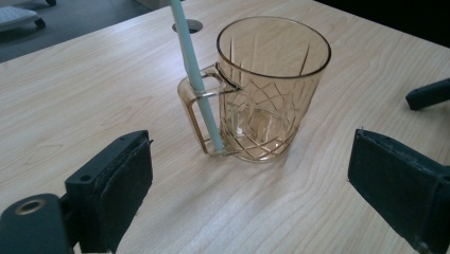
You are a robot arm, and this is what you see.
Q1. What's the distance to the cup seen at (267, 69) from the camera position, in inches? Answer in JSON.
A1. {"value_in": 8.2}

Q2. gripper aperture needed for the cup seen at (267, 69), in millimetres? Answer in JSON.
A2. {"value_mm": 77}

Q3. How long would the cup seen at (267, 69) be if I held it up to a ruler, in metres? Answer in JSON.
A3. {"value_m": 0.124}

